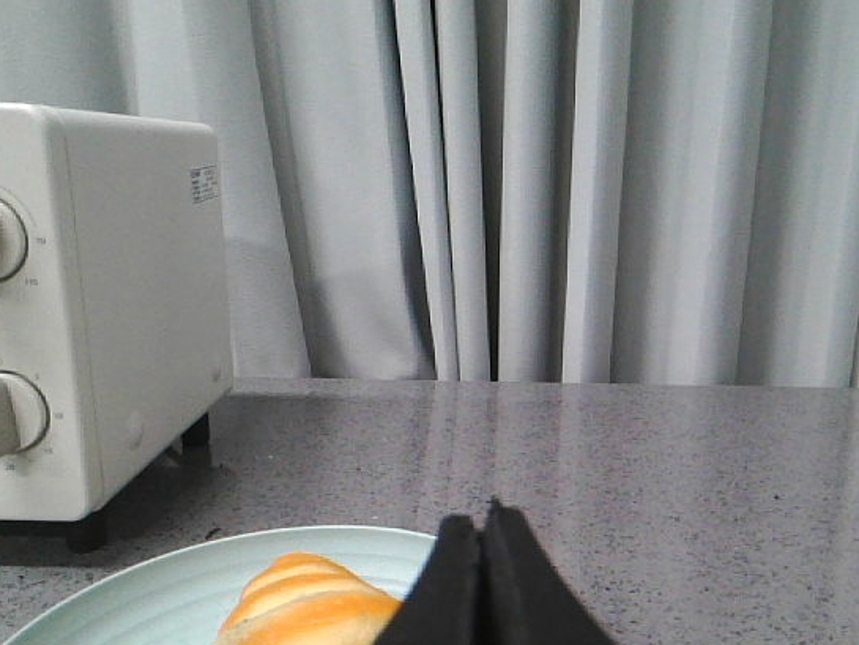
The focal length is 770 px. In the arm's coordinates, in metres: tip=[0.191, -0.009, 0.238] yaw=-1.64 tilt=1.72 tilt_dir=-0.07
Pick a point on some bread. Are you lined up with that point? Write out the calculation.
Bread: pixel (304, 620)
Spot straight below the gripper: below the picture
Offset right in the picture ~ -0.059 m
Offset up in the picture ~ 0.111 m
Picture right, in the arm's axes = (cos(yaw), sin(yaw)) = (cos(-1.64), sin(-1.64)) = (-0.069, -0.998)
Picture up, in the arm's axes = (-sin(yaw), cos(yaw)) = (0.998, -0.069)
Move = offset right * picture right + offset up * picture up = -0.059 * (-0.069, -0.998) + 0.111 * (0.998, -0.069) = (0.115, 0.051) m
Target = tip + move = (0.191, -0.009) + (0.115, 0.051) = (0.306, 0.042) m
Distance to move = sqrt(0.115**2 + 0.051**2) = 0.126 m
Lined up (within 0.02 m)? 0.126 >= 0.02, so no
